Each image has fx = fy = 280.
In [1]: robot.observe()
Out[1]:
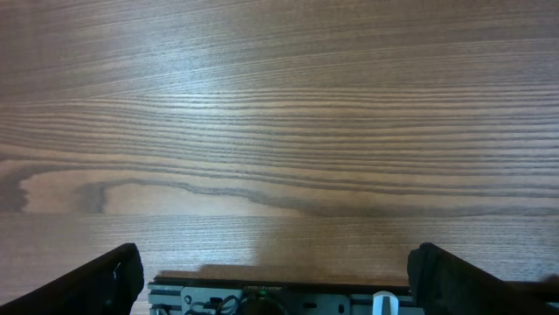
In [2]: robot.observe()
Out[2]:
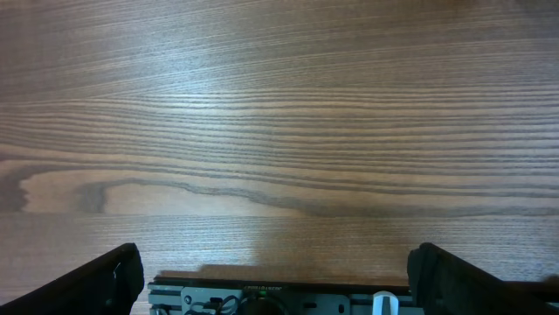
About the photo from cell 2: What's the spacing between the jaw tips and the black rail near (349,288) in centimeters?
around 27.3 centimetres

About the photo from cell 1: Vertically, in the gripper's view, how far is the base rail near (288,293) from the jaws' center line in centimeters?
20.8 centimetres down

